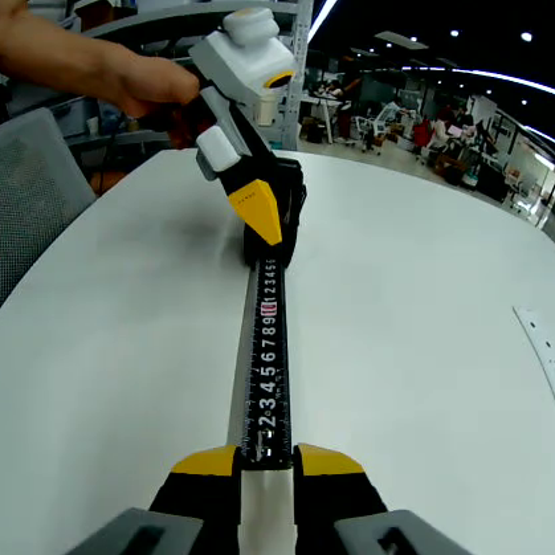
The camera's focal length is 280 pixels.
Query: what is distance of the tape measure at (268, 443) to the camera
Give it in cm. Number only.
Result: 12.1
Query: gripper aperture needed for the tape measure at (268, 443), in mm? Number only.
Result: 21
